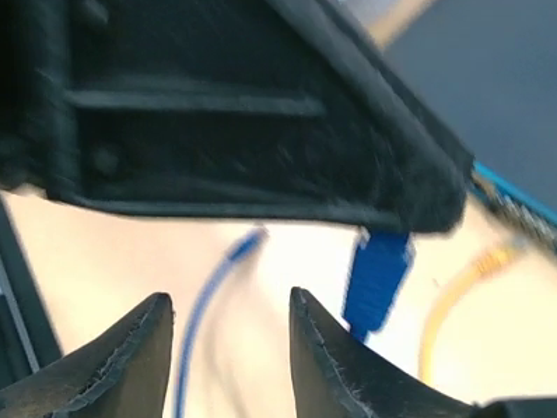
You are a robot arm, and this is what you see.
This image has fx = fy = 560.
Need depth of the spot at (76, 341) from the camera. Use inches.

17.9 in.

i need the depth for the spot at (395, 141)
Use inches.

4.3 in.

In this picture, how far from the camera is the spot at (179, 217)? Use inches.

4.7 in.

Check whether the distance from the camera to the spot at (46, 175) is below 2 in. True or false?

False.

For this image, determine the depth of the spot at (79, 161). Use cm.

11.0 cm.

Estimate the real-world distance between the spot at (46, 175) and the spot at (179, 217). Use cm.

2.9 cm.

